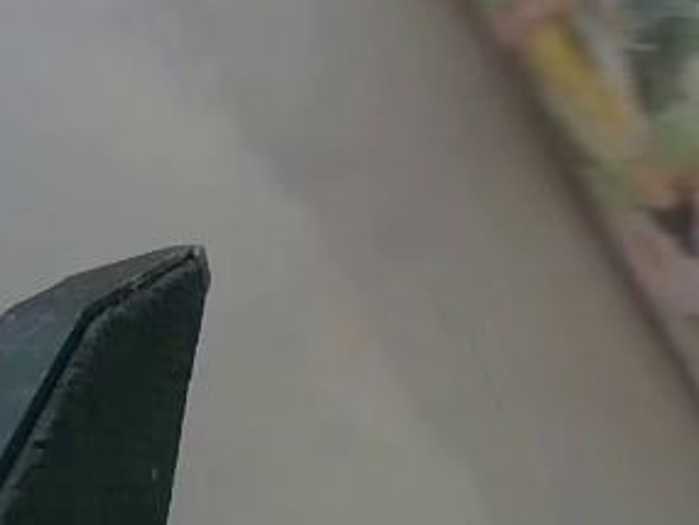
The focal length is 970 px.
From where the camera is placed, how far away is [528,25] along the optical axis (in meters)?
0.159

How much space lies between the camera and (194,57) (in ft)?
0.572

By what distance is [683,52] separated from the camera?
0.141 m

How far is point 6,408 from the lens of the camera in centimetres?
7.0

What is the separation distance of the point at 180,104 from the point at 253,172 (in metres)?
0.017

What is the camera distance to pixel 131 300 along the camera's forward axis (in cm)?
8.5

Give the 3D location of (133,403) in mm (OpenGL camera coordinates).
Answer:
(-18, -12, -83)

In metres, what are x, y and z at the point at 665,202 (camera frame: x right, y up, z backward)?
(0.052, 0.010, -0.153)

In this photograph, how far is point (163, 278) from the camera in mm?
94

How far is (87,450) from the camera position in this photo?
74 mm

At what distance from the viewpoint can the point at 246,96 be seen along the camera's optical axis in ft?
0.577

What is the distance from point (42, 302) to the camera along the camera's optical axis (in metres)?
0.083

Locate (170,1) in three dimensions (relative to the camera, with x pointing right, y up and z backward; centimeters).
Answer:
(-3.1, 4.6, -17.5)
